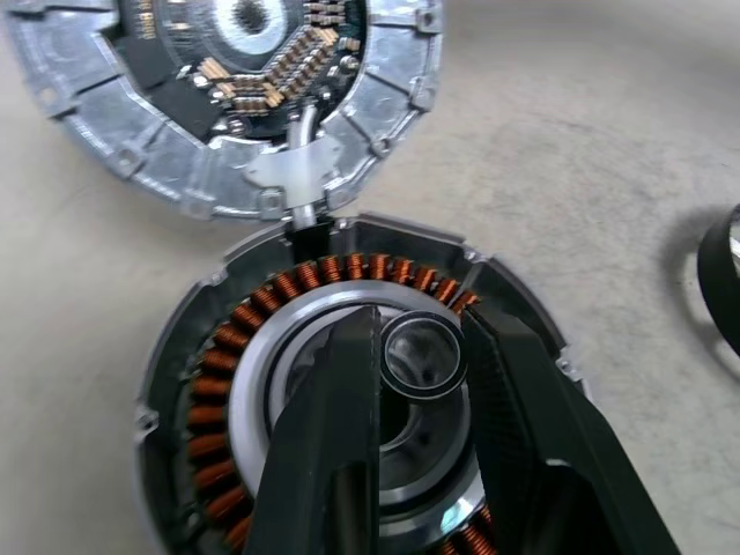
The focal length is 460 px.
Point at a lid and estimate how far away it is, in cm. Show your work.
Location: (183, 93)
Edge pixels: (44, 109), (429, 109)
Size in pixels = 429 - 44 = 385 px
Real size ≈ 8.2 cm
Distance = focal length * real size / size in pixels = 460 * 8.2 / 385 = 9.8 cm
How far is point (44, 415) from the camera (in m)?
0.108
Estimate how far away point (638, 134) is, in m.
0.187
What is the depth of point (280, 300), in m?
0.108
